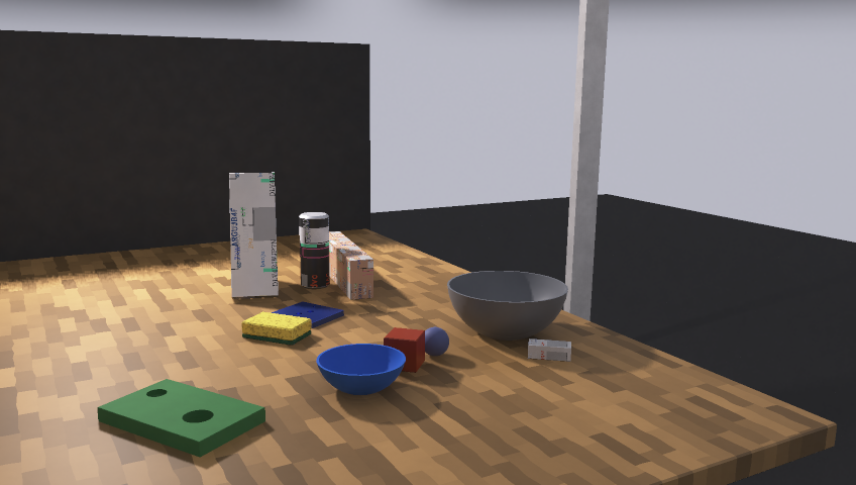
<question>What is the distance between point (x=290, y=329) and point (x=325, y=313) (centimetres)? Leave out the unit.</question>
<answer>12.6</answer>
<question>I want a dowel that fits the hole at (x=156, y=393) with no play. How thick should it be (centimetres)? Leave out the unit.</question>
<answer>2.3</answer>
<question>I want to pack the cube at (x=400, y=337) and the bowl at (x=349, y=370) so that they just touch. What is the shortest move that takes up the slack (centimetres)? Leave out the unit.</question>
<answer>1.0</answer>
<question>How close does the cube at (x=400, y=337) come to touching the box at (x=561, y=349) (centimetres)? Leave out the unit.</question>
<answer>14.2</answer>
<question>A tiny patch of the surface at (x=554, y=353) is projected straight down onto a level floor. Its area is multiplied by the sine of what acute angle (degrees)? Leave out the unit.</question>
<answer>0</answer>
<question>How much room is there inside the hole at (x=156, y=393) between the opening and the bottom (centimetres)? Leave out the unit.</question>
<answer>0.7</answer>
